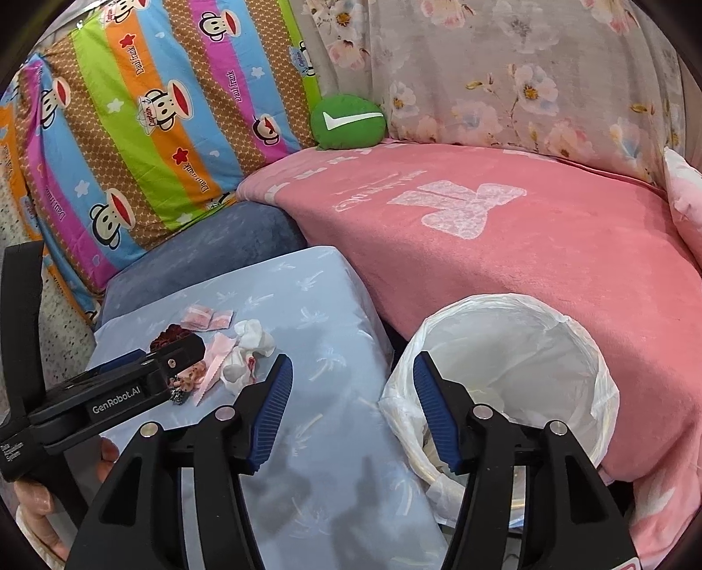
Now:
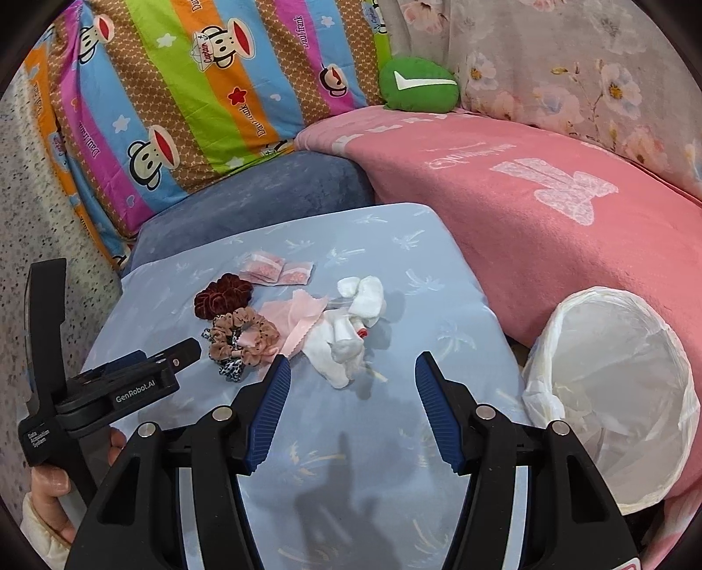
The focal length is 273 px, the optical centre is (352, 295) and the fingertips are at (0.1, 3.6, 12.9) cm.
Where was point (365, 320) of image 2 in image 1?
[251, 351]
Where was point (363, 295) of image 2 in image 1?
[248, 333]
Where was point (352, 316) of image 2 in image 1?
[244, 349]
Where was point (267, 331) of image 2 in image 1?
[196, 366]
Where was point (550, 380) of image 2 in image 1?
[405, 386]
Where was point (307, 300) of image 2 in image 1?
[224, 340]
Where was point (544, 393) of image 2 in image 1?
[393, 397]
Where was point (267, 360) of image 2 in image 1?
[197, 386]
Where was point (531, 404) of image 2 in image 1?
[383, 407]
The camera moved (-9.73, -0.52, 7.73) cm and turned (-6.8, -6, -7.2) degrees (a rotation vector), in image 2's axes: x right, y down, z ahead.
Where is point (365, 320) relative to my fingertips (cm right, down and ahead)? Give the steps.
In image 1: (251, 351)
Lens distortion: too large to triangulate
Estimated depth ≈ 22.3 cm
Right of the camera = (x − centre x) × depth ÷ focal length = (365 − 352) × 22.3 ÷ 273 = 1.1 cm
Down from the camera = (y − centre y) × depth ÷ focal length = (320 − 295) × 22.3 ÷ 273 = 2.0 cm
Offset = (right, down, depth) − fingertips = (1.1, 2.0, 22.3) − (0.1, 3.6, 12.9) = (1.0, -1.6, 9.4) cm
Would closing now pinch that exact spot? no
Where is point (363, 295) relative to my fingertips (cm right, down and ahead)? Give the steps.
In image 1: (248, 333)
Lens distortion: too large to triangulate
Estimated depth ≈ 22.0 cm
Right of the camera = (x − centre x) × depth ÷ focal length = (363 − 352) × 22.0 ÷ 273 = 0.9 cm
Down from the camera = (y − centre y) × depth ÷ focal length = (295 − 295) × 22.0 ÷ 273 = 0.0 cm
Offset = (right, down, depth) − fingertips = (0.9, 0.0, 22.0) − (0.1, 3.6, 12.9) = (0.8, -3.6, 9.1) cm
Would closing now pinch that exact spot? no
